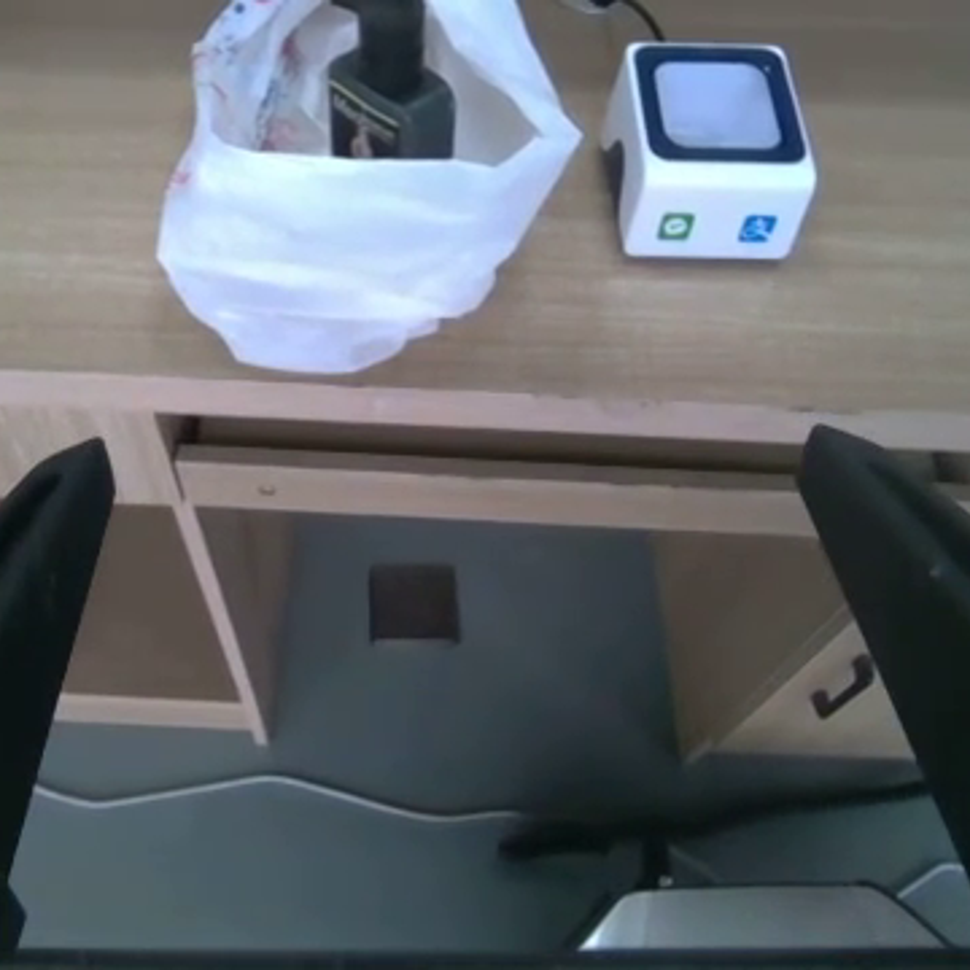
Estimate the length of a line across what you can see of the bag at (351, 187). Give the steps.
Actual size: about 17.5 cm
Edge pixels: (171, 187), (551, 187)
Apparent size = 551 - 171 = 380 px
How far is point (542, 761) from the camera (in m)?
1.03
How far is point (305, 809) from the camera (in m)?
1.00
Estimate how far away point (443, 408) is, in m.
0.44
